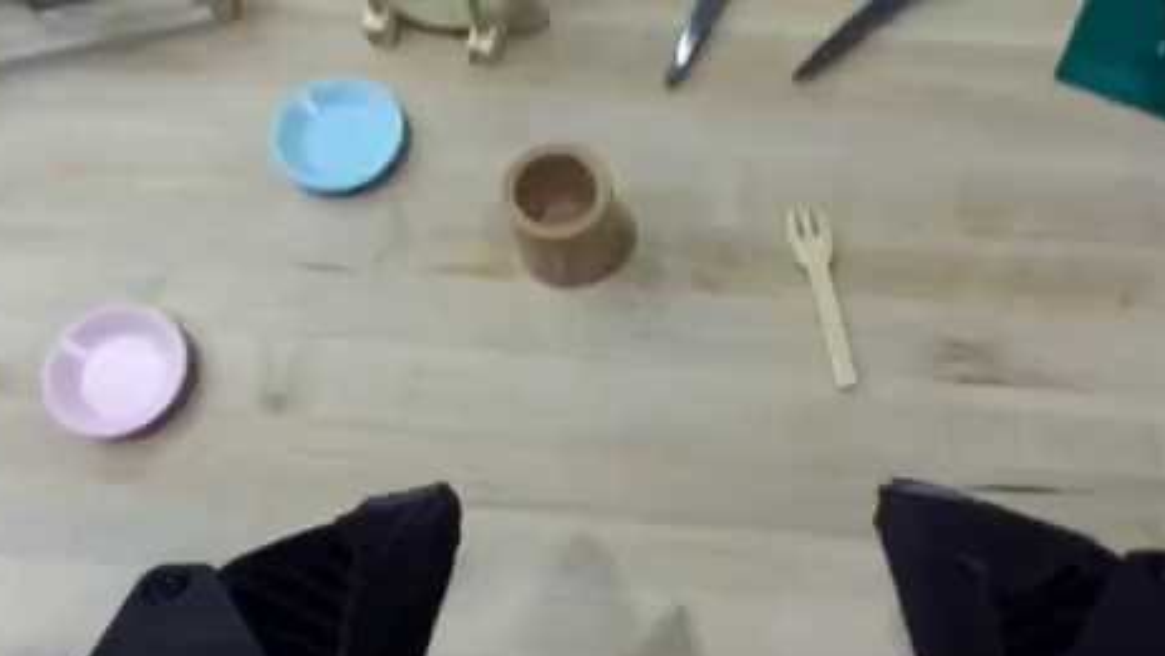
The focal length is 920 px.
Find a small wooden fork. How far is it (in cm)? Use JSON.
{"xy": [823, 288], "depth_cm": 52.3}
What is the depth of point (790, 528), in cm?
48.7
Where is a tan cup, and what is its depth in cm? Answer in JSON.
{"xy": [568, 215], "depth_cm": 51.2}
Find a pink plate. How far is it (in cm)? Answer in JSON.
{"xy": [117, 372], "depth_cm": 51.5}
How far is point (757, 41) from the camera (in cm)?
57.7
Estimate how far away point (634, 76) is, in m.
0.571
